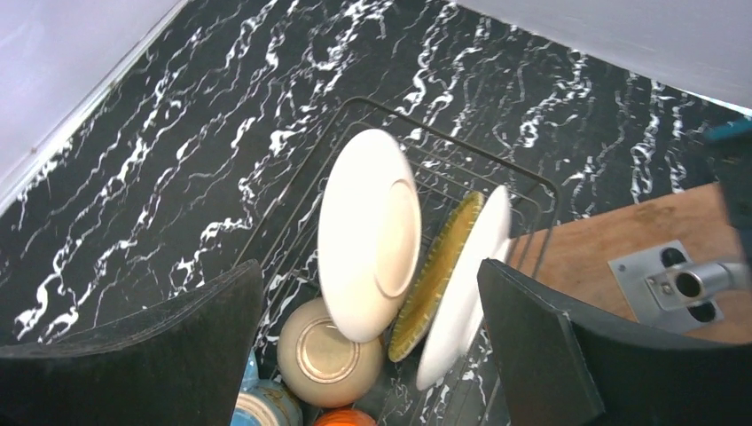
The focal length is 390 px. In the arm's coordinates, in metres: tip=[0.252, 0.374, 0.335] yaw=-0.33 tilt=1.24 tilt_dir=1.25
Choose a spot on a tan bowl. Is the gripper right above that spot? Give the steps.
Tan bowl: at (330, 366)
Spot straight below the gripper: (372, 321)
Offset right in the picture ≈ -0.038 m
Offset up in the picture ≈ -0.036 m
Picture right, in the arm's axes = (cos(yaw), sin(yaw)) = (cos(-0.33), sin(-0.33)) = (0.946, -0.324)
Picture up, in the arm's axes = (-sin(yaw), cos(yaw)) = (0.324, 0.946)
Move = offset right × picture right + offset up × picture up = -0.038 × (0.946, -0.324) + (-0.036) × (0.324, 0.946) = (-0.048, -0.022) m
Goal = tip + move = (0.252, 0.374) + (-0.048, -0.022) = (0.204, 0.352) m
Distance to move = √((-0.048)² + (-0.022)²) = 0.053 m
Lined up (within 0.02 m)? 0.053 ≥ 0.02, so no
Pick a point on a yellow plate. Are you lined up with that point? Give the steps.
Yellow plate: at (442, 253)
Spot straight below the gripper: (372, 321)
Offset right in the picture ≈ 0.076 m
Offset up in the picture ≈ 0.077 m
Picture right, in the arm's axes = (cos(yaw), sin(yaw)) = (cos(-0.33), sin(-0.33)) = (0.946, -0.324)
Picture up, in the arm's axes = (-sin(yaw), cos(yaw)) = (0.324, 0.946)
Move = offset right × picture right + offset up × picture up = 0.076 × (0.946, -0.324) + 0.077 × (0.324, 0.946) = (0.097, 0.048) m
Goal = tip + move = (0.252, 0.374) + (0.097, 0.048) = (0.349, 0.422) m
Distance to move = √(0.097² + 0.048²) = 0.108 m
Lined up (within 0.02 m)? 0.108 ≥ 0.02, so no
